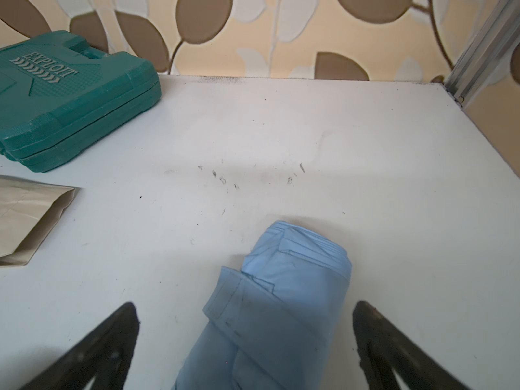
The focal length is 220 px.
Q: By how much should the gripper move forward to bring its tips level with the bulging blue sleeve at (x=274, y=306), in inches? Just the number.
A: 0.8
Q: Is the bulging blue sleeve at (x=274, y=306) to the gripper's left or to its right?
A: right
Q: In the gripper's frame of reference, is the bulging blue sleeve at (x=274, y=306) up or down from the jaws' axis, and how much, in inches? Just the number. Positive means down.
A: 0.9
